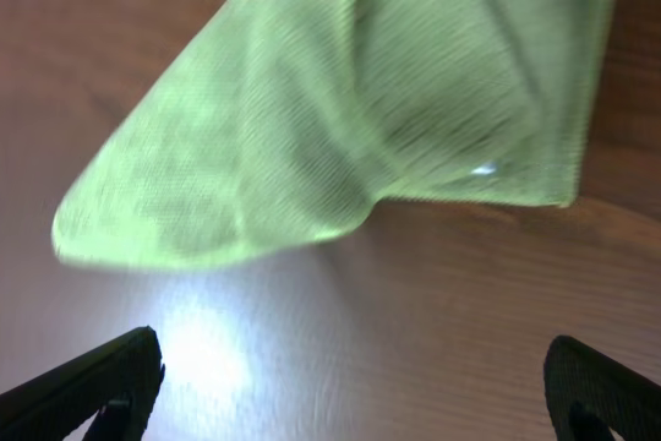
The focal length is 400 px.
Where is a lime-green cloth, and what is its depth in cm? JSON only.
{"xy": [333, 104], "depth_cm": 15.9}
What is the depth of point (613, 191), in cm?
18.3
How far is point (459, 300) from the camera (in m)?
0.189
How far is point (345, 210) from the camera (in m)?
0.172
